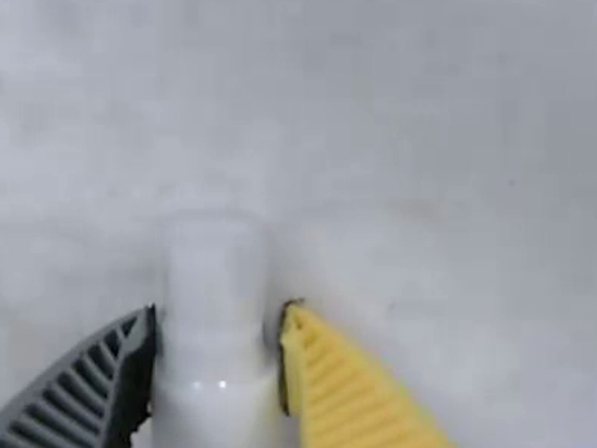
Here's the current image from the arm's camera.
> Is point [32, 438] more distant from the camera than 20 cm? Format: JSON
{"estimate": false}
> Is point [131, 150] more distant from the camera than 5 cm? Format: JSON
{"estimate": true}
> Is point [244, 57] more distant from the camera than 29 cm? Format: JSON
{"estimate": false}
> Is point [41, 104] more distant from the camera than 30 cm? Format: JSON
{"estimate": false}
